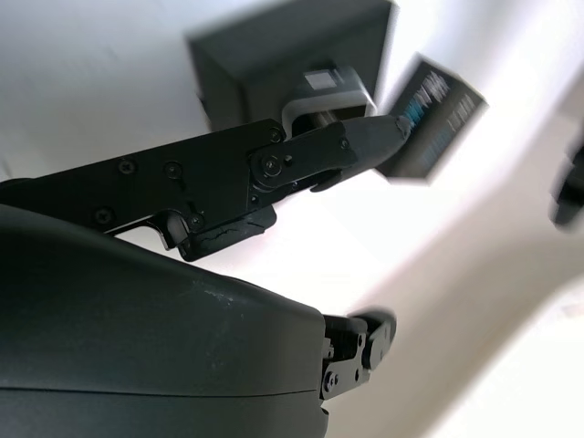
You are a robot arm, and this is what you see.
In this image, the point at [436, 153] is behind the point at [148, 30] by roughly 7.3 in.
The depth of the point at [127, 80] is 5.7 in.
As for the point at [393, 242] and the point at [114, 58], the farther away is the point at [393, 242].
In this image, the depth of the point at [464, 207] is roughly 32.3 in.
The point at [127, 80] and the point at [436, 153] sit about 10.3 in from each other.
The point at [388, 32] sits 6.6 in from the camera.
